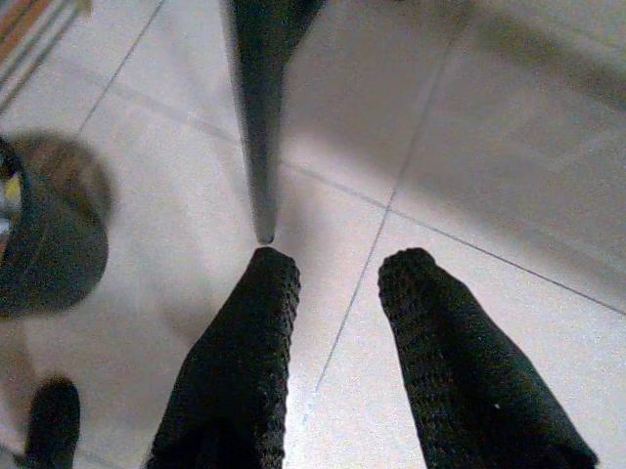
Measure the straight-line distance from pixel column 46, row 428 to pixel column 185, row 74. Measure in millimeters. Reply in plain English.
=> Pixel column 46, row 428 and pixel column 185, row 74 are 599 mm apart.
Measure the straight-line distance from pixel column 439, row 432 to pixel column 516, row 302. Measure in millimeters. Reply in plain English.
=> Pixel column 439, row 432 and pixel column 516, row 302 are 719 mm apart.
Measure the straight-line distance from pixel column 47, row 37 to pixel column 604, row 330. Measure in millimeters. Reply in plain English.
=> Pixel column 47, row 37 and pixel column 604, row 330 are 1112 mm apart.
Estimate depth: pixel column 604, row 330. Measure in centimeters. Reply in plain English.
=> Pixel column 604, row 330 appears at a camera distance of 69.3 cm.
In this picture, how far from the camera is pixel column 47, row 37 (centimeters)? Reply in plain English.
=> Relative to the camera, pixel column 47, row 37 sits at a depth of 70.1 cm.
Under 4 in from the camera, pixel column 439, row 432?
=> yes
